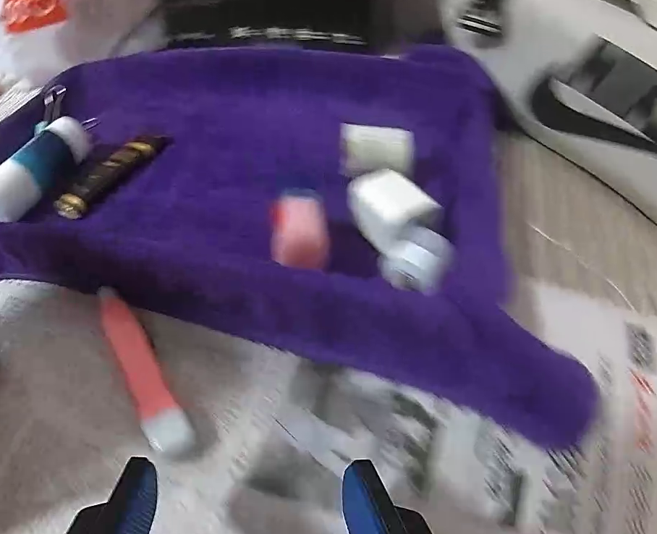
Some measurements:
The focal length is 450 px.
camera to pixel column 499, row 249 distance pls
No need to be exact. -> Close to 16 centimeters.
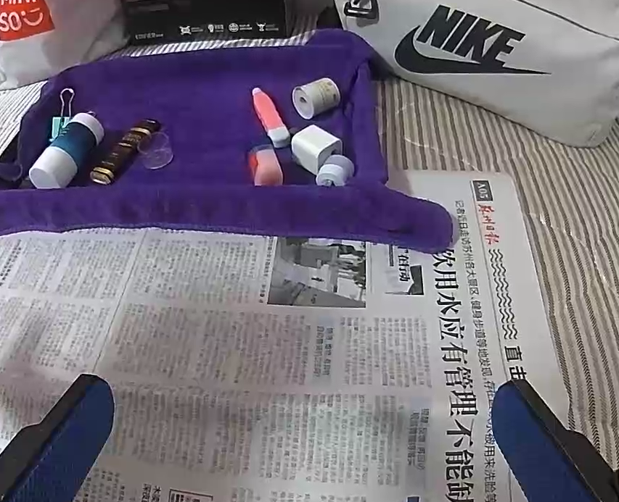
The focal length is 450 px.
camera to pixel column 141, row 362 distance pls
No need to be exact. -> Close to 25 centimeters.
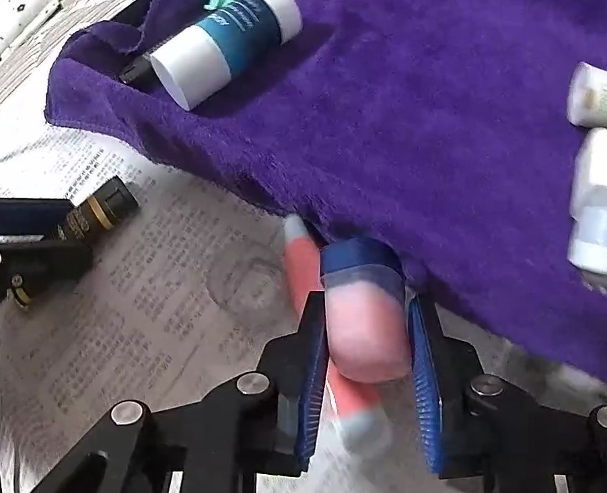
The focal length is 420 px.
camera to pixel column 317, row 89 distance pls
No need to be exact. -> Close to 19 centimeters.
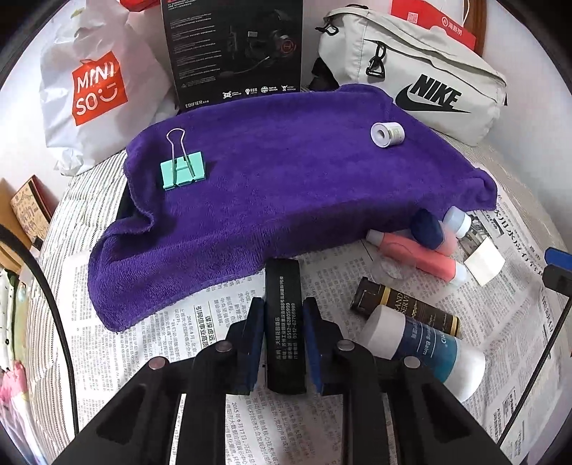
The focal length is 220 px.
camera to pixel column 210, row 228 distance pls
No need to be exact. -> Close to 15 centimeters.
